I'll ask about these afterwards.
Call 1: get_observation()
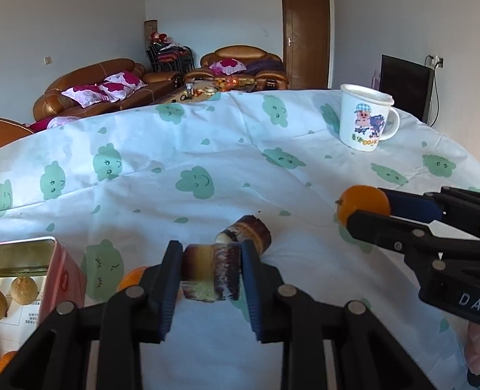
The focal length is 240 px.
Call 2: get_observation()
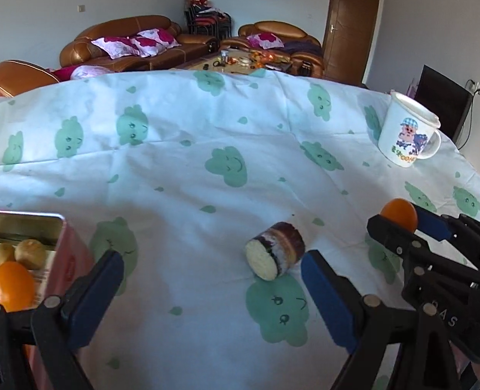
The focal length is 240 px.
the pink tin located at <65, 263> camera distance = 107 mm.
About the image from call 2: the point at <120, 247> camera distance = 160 mm.
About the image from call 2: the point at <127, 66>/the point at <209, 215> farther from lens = The point at <127, 66>.
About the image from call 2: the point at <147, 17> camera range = 2323 mm.
